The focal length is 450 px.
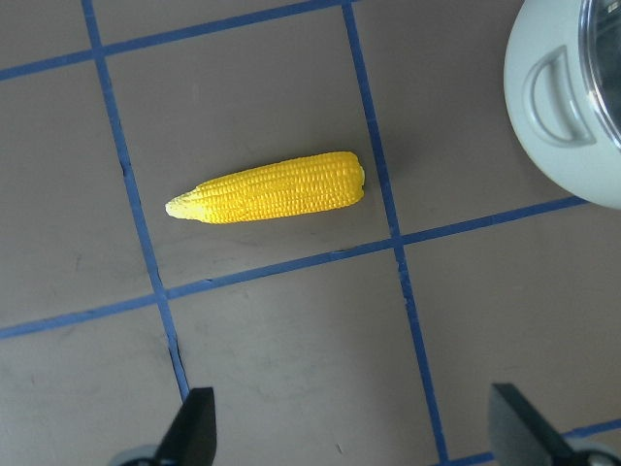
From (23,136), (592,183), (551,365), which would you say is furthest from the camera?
(551,365)

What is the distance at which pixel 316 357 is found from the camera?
17.69 inches

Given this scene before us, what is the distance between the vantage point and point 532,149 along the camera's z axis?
39.8 centimetres

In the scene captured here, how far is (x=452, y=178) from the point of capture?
439mm

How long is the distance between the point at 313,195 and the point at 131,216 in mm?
182

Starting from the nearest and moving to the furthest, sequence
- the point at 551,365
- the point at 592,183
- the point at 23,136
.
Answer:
the point at 592,183
the point at 23,136
the point at 551,365

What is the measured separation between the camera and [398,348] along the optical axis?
450 mm

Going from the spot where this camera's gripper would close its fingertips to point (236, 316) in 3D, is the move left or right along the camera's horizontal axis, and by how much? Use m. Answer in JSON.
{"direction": "left", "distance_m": 0.090}

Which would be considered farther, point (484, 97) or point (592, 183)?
point (484, 97)

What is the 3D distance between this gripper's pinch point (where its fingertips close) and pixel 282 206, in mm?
253

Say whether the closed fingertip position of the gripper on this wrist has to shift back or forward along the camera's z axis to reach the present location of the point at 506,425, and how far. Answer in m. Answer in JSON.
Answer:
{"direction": "back", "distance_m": 0.028}

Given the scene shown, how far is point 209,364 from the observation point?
0.45 metres

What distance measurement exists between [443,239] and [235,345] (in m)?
0.23

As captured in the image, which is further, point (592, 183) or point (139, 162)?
point (139, 162)

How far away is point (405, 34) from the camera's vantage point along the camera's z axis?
42.8cm

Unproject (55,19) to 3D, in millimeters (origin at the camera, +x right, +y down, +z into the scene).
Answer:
(-243, -200, 420)

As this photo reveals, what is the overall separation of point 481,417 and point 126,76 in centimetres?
48.7

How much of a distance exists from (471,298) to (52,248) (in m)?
0.41

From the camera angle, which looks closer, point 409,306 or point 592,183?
point 592,183

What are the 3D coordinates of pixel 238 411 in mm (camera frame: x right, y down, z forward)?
(-77, 180, 452)

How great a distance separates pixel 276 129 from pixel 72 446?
1.238 feet

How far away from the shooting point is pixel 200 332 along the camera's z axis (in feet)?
1.46

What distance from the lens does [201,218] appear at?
41.0 centimetres

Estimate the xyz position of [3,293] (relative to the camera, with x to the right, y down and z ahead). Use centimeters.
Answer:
(-30.5, 6.0, 43.8)

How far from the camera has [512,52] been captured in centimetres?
38.6

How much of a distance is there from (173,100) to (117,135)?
6.3cm

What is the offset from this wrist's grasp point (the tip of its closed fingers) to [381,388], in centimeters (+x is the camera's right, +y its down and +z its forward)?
(5.6, 10.0, 29.3)
